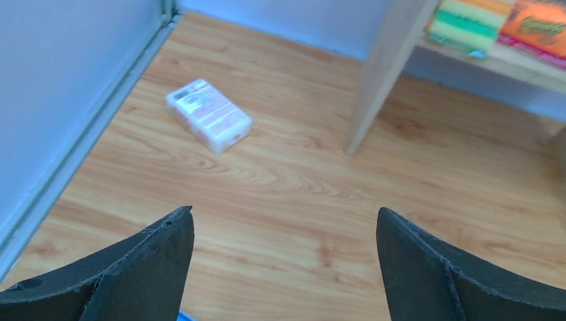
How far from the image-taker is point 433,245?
0.331 feet

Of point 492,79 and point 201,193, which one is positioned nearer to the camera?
point 201,193

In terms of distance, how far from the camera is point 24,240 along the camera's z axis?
0.428 m

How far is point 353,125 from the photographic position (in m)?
0.555

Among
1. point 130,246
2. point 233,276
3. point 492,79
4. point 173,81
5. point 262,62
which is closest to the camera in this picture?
point 130,246

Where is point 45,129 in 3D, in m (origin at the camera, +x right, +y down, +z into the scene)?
(-0.303, -0.039, 0.472)

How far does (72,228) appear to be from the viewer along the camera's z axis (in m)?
0.408

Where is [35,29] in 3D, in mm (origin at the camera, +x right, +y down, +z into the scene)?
(-272, -144, 410)

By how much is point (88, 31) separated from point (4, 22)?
14.6 centimetres

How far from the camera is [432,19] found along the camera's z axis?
1.269 ft

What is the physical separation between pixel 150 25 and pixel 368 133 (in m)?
0.449

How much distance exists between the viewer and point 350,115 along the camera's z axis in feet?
2.014

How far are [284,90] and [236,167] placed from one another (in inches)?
7.21

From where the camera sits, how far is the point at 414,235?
107 mm

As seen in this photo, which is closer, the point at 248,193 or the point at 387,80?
the point at 387,80

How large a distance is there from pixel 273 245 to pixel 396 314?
33.1 cm

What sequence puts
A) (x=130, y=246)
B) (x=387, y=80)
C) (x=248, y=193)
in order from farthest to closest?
(x=248, y=193) → (x=387, y=80) → (x=130, y=246)

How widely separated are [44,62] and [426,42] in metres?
0.437

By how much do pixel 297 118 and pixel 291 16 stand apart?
23.7cm

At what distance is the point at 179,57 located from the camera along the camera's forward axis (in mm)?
618

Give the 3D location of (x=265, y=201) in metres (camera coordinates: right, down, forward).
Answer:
(-0.023, 0.053, 0.480)

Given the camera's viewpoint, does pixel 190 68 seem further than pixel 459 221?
Yes

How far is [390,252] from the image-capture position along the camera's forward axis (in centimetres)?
12.9
